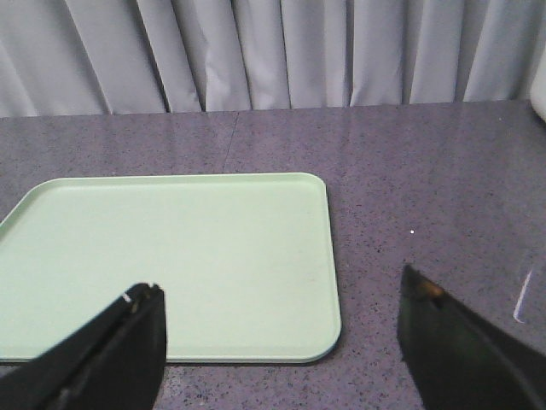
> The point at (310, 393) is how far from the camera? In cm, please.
About 31.5 cm.
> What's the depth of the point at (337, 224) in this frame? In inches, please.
Estimated at 18.5 in.
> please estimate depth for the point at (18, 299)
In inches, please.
It's 15.9 in away.
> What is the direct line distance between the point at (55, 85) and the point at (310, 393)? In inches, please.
Just about 26.6 in.
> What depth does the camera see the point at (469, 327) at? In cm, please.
Its depth is about 8.4 cm.
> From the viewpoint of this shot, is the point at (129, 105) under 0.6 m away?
No
